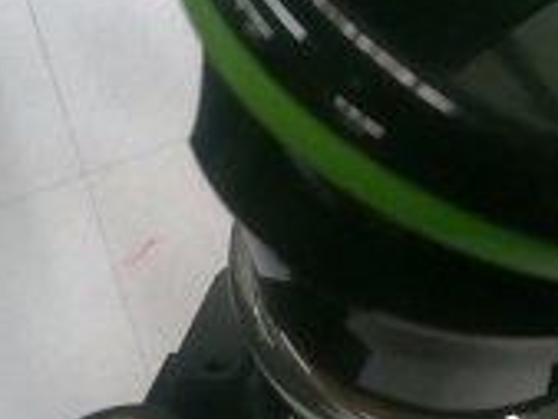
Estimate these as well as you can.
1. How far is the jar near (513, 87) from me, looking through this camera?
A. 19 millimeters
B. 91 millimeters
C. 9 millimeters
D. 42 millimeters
D
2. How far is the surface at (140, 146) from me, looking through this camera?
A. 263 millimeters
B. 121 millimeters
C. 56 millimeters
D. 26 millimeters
A
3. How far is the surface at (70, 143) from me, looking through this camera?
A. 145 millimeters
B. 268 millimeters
B
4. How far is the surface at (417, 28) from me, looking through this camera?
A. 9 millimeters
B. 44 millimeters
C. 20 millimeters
B
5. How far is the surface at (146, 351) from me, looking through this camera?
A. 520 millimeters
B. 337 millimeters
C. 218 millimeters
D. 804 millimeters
C
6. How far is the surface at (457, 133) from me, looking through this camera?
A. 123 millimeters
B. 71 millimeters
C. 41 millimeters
C
